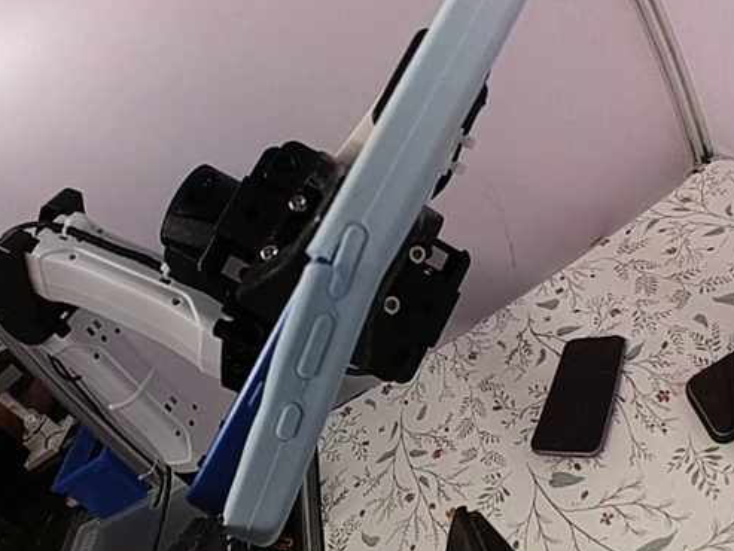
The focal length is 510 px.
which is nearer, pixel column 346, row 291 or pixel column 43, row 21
pixel column 346, row 291
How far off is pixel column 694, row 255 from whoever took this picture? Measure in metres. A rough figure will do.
0.51
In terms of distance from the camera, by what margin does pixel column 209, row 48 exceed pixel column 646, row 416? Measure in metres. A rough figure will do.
0.14
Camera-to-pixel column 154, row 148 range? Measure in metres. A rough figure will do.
0.58
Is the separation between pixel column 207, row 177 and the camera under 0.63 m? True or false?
true
